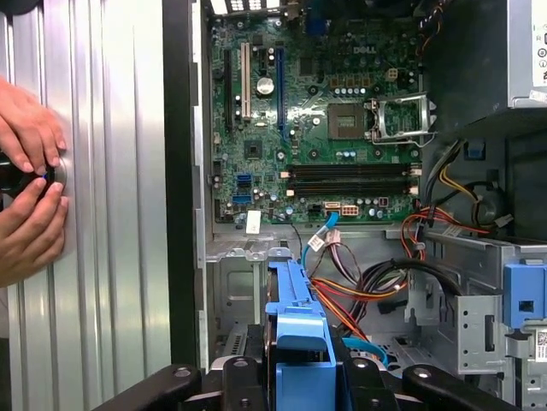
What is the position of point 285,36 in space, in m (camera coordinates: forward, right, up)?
(0.398, 0.015, 0.205)

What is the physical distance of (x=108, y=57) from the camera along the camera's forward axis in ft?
1.37

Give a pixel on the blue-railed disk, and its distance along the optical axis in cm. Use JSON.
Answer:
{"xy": [295, 312], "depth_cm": 12.5}

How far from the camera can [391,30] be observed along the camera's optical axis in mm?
395

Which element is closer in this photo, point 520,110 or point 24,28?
point 520,110

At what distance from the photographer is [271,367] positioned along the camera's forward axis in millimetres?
116

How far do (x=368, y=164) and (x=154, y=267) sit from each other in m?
0.29

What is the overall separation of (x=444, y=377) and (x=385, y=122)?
34.2 cm

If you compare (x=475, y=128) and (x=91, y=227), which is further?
(x=91, y=227)

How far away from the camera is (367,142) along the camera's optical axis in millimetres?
398

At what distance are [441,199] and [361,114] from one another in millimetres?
142

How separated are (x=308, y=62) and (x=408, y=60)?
0.12 m

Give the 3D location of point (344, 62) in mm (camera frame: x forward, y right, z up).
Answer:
(389, 82, 171)

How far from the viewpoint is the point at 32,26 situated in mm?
417

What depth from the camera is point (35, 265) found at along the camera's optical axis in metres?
0.41

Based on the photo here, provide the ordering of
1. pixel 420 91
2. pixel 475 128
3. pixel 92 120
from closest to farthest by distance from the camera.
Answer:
pixel 475 128, pixel 420 91, pixel 92 120

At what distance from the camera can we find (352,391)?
93 millimetres

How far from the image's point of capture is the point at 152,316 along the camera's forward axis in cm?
42.6
